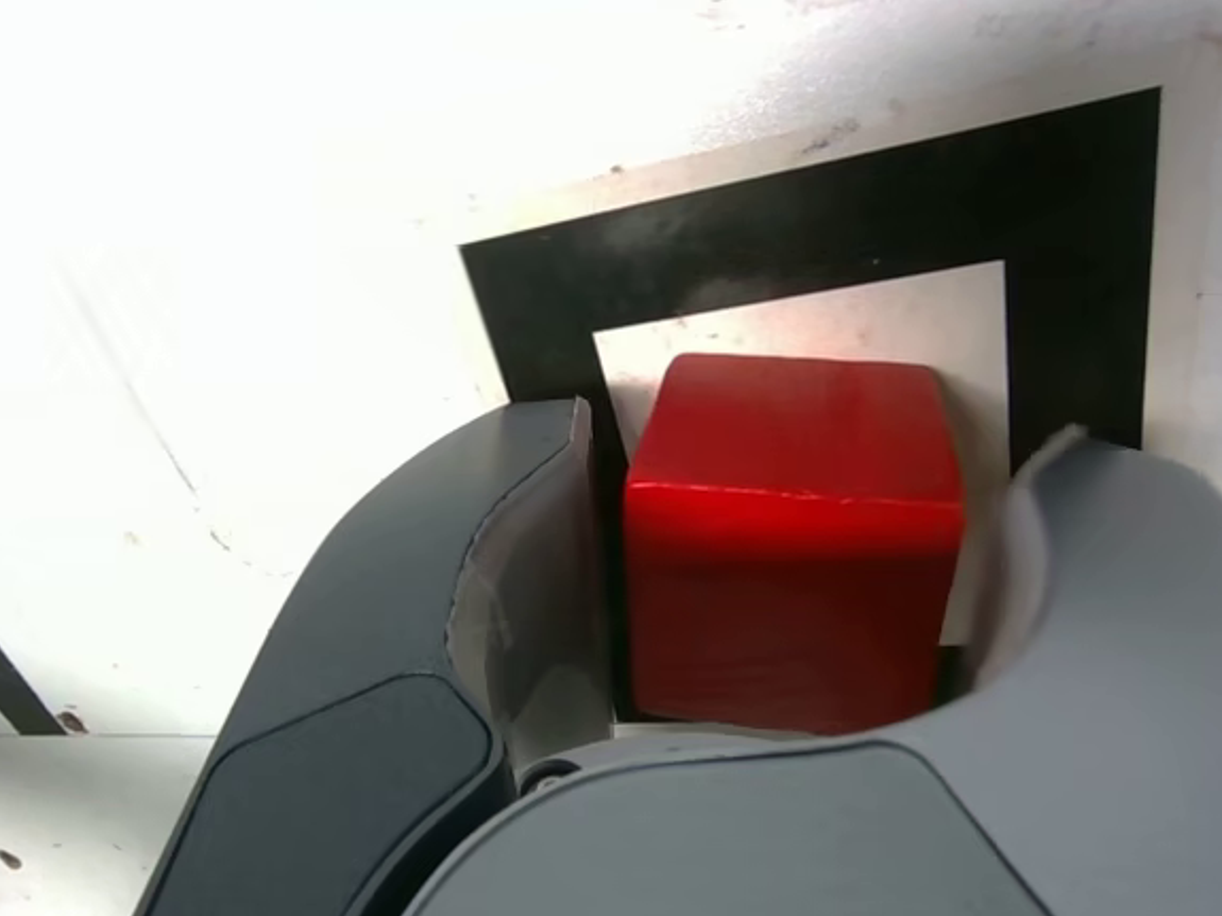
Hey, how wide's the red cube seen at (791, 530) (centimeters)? 4.0 cm
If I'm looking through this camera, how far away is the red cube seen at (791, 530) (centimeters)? 10.0 cm
